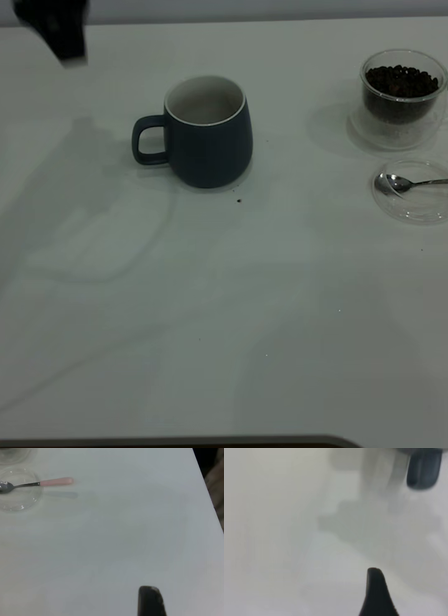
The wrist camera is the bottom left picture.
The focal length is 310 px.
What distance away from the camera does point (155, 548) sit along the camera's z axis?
500 mm

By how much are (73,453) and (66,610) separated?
28.5cm

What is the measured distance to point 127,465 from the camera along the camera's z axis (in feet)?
1.857

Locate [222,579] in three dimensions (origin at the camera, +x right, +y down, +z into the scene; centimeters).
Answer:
(16.5, 7.1, 48.4)

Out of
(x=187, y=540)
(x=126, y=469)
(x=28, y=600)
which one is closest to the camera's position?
(x=28, y=600)

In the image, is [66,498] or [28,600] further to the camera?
[66,498]

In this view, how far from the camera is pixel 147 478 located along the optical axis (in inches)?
21.89

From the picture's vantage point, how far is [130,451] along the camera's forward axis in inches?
22.83

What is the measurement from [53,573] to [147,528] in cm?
16.7

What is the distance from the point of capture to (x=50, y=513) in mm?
516

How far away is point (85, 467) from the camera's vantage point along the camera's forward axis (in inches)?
22.04

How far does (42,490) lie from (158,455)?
0.724 ft

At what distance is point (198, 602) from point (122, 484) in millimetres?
229

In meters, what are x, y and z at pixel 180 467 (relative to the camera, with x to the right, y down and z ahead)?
(0.122, -0.117, 0.570)

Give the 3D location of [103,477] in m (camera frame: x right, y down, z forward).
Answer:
(-0.015, -0.096, 0.552)

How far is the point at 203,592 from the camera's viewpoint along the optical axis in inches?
18.66

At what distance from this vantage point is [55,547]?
49.1 cm

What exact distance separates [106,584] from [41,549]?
116 millimetres

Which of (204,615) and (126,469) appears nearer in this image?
(204,615)

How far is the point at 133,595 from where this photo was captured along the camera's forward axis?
467 millimetres

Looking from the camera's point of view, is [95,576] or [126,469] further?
[126,469]

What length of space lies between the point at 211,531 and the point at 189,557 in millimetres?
63

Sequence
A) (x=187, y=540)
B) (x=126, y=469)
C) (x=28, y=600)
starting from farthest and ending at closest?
(x=126, y=469)
(x=187, y=540)
(x=28, y=600)
